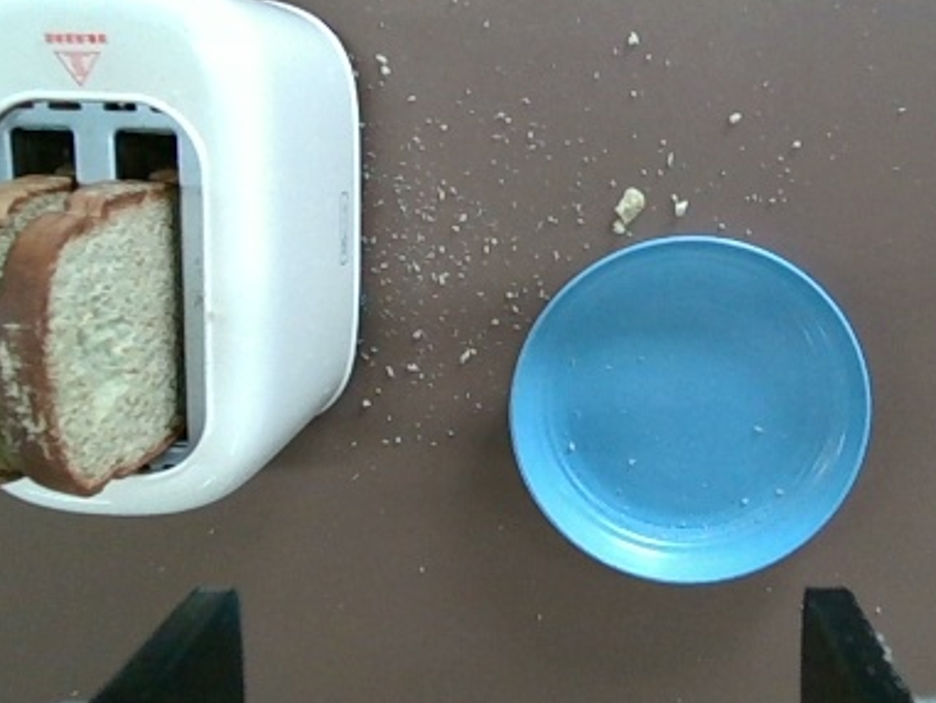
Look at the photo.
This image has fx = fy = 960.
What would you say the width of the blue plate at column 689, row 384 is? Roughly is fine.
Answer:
That'd be about 20 cm.
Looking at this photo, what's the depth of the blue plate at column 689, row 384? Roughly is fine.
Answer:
Maybe 54 cm.
